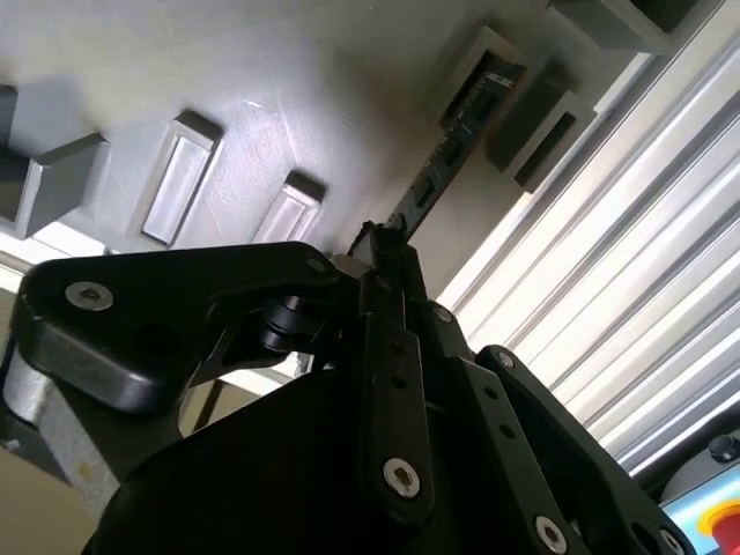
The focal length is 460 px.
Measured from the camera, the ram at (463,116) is 0.154 meters away.
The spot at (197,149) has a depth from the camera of 0.177 meters.
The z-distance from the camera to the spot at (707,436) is 0.281 meters.
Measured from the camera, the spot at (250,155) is 0.186 meters away.
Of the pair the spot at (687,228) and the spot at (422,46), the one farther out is the spot at (687,228).
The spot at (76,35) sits 0.164 meters from the camera.
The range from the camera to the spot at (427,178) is 0.158 meters.
